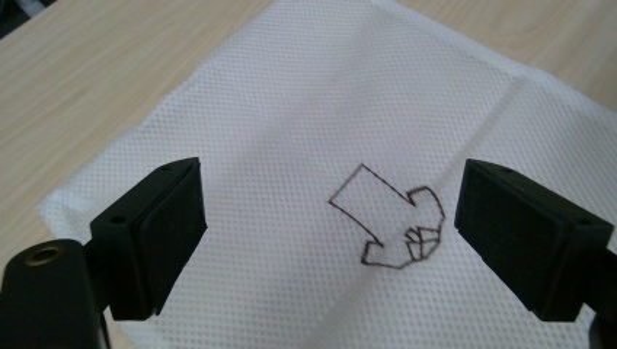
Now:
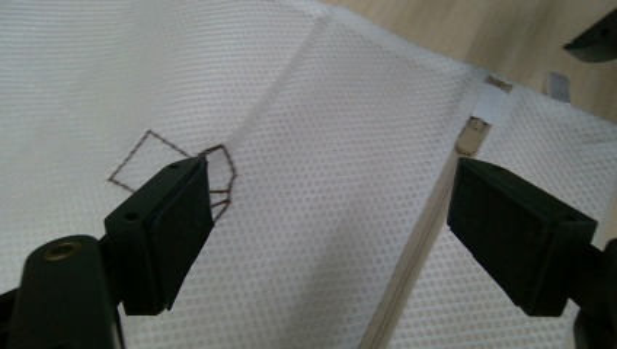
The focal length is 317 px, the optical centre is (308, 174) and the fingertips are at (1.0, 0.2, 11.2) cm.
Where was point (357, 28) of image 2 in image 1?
[556, 92]
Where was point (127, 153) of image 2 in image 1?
[343, 181]
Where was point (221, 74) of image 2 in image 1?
[426, 122]
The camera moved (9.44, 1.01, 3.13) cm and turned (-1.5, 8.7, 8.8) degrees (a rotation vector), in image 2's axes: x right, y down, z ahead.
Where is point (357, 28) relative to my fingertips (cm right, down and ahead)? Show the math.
Match in image 1: (556, 92)
Lens distortion: small
Corrected for the turn = (556, 92) rotated by (1.5, -8.7, -8.8) degrees = (474, 61)
Disparity in x = 474 - 357 = 117 px
Pixels from centre = 474 - 308 = 166 px
Depth = (focal length * move right - pixels from centre * move ahead) / disparity = (317 * 9.44 - 166 * 3.13) / 117 = (2992.48 - 519.58) / 117 = 2472.9 / 117 = 21.1 cm
Right of the camera = (x - centre x) * depth / focal length = (357 - 308) * 21.1 / 317 = 3.3 cm
Down from the camera = (y - centre y) * depth / focal length = (28 - 174) * 21.1 / 317 = -9.7 cm
From the fingertips = (right, down, depth) - fingertips = (3.3, -9.7, 21.1) - (1.0, 0.2, 11.2) = (2.3, -9.9, 9.9) cm
Between the fingers? no
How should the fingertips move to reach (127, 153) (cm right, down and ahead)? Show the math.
Match in image 1: (343, 181)
Lens distortion: small
Corrected for the turn = (343, 181) rotated by (1.5, -8.7, -8.8) degrees = (295, 171)
Disparity in x = 295 - 127 = 168 px
Pixels from centre = 295 - 308 = -13 px
Depth = (focal length * move right - pixels from centre * move ahead) / disparity = (317 * 9.44 - (-13) * 3.13) / 168 = (2992.48 - (-40.69)) / 168 = 3033.17 / 168 = 18.1 cm
Right of the camera = (x - centre x) * depth / focal length = (127 - 308) * 18.1 / 317 = -10.3 cm
Down from the camera = (y - centre y) * depth / focal length = (153 - 174) * 18.1 / 317 = -1.2 cm
From the fingertips = (right, down, depth) - fingertips = (-10.3, -1.2, 18.1) - (1.0, 0.2, 11.2) = (-11.3, -1.4, 6.9) cm
Between the fingers? no
